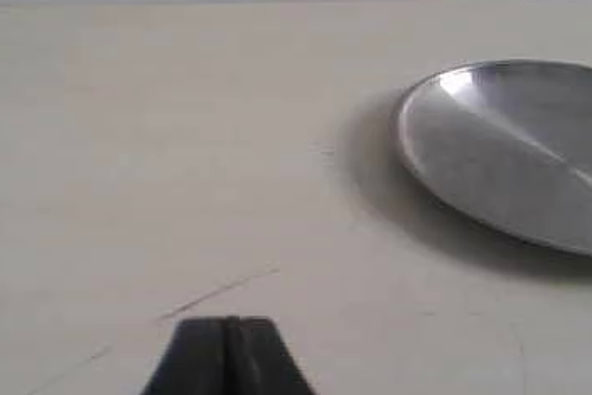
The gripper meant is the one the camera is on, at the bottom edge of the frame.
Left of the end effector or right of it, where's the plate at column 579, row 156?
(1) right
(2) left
1
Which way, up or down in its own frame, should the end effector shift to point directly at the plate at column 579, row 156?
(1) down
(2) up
1
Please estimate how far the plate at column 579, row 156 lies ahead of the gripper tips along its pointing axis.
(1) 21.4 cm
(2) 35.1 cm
2
